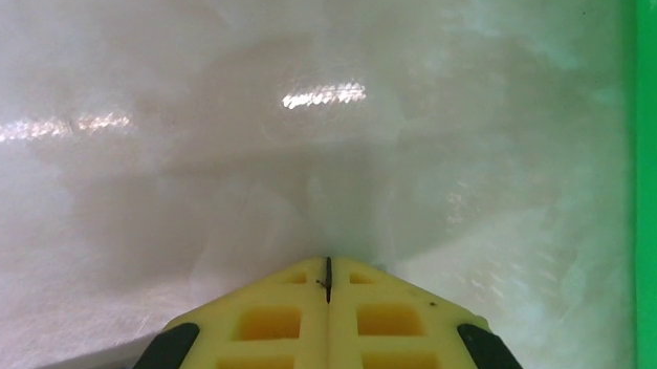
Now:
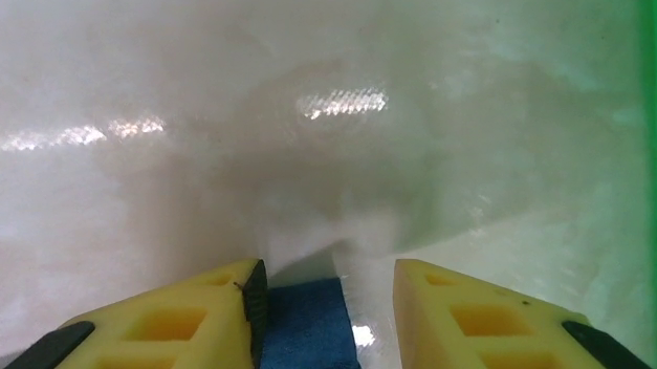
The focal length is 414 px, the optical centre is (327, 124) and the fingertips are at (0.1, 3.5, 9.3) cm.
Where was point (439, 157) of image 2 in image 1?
[414, 142]
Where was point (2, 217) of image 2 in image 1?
out of view
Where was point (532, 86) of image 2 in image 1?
[511, 64]
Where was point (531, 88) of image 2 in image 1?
[510, 66]
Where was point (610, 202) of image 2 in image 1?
[589, 186]
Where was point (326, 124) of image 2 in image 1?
[292, 105]
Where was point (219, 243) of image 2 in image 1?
[179, 240]
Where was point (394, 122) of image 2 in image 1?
[365, 104]
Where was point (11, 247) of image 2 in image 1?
out of view
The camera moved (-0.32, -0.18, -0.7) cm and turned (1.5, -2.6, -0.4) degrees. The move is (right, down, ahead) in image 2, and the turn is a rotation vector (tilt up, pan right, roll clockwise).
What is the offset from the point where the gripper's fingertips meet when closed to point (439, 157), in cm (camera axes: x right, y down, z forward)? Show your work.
Match in image 1: (414, 142)
Lens distortion: small
Corrected for the turn = (414, 142) rotated by (-1.5, 2.6, 0.4) degrees = (434, 154)
Parallax in x = 434 - 439 = -5 px, too small to triangulate
Depth ≈ 9.9 cm
Right of the camera = (x - centre x) · depth / focal length = (439 - 327) · 9.9 / 414 = 2.7 cm
Down from the camera = (y - centre y) · depth / focal length = (157 - 124) · 9.9 / 414 = 0.8 cm
From the fingertips = (right, down, depth) - fingertips = (2.7, 0.8, 9.9) - (0.1, 3.5, 9.3) = (2.6, -2.7, 0.6) cm
Between the fingers? no
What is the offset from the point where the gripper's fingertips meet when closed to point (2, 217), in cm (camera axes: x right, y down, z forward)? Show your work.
Match in image 1: out of view, so can't triangulate
Depth ≈ 8.3 cm
Right of the camera = (x - centre x) · depth / focal length = (2 - 327) · 8.3 / 414 = -6.5 cm
Down from the camera = (y - centre y) · depth / focal length = (217 - 124) · 8.3 / 414 = 1.9 cm
From the fingertips = (right, down, depth) - fingertips = (-6.5, 1.9, 8.3) - (0.1, 3.5, 9.3) = (-6.6, -1.6, -1.0) cm
Between the fingers? no
